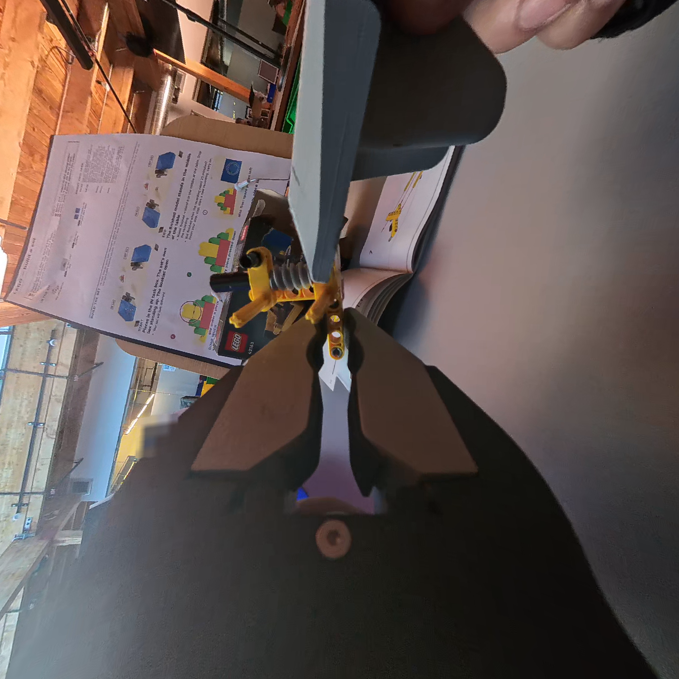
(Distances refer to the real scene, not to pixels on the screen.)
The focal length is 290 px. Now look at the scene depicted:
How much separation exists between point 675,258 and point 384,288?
0.144 metres

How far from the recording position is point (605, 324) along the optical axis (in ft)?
0.353

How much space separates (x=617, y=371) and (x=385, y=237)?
20.1 cm

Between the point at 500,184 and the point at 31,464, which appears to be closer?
the point at 500,184

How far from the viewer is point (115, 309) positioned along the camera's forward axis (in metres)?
0.399

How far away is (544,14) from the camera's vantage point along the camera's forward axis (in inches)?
3.61

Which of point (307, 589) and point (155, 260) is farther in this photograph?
point (155, 260)

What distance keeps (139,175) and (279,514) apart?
51.2cm

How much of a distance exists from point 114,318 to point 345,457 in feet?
1.221

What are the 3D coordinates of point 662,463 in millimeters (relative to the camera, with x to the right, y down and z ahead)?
(96, 37, 87)

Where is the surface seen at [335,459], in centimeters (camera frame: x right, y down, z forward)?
(-0.4, 11.3, 27.3)

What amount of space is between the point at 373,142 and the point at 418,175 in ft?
0.633

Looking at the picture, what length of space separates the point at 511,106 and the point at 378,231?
132 millimetres

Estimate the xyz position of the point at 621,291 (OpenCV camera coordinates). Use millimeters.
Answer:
(102, -17, 105)

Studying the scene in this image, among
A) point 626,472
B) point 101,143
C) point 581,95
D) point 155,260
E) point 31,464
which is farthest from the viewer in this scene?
point 31,464

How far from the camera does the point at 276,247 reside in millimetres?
303

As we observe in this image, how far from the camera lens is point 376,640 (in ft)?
0.132

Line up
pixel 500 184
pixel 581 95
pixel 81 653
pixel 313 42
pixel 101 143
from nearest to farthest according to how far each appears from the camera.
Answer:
pixel 81 653 < pixel 313 42 < pixel 581 95 < pixel 500 184 < pixel 101 143

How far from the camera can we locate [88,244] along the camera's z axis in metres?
0.424

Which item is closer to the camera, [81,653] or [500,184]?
[81,653]

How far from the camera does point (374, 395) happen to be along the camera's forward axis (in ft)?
0.275

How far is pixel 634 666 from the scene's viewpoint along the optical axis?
4.1cm

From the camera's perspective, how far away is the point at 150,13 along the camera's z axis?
14.839ft
